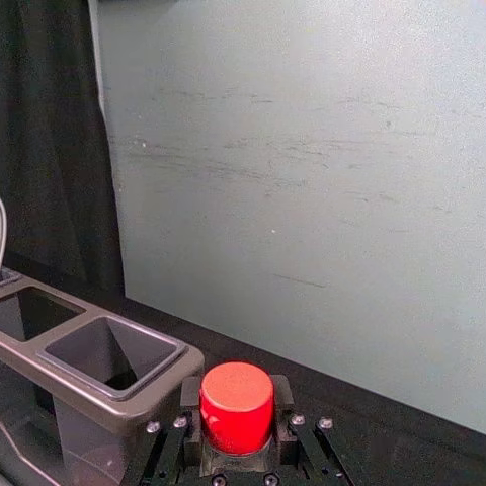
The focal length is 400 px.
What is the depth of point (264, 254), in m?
0.797
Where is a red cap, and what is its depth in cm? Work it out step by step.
Location: (236, 415)
Edge pixels: (237, 362), (237, 453)
Apparent size = 453 - 362 = 91 px
Real size ≈ 2.8 cm
Depth = focal length × real size / apparent size = 400 × 2.8 / 91 = 12.3 cm
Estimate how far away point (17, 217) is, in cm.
88.3
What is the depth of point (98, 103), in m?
0.888
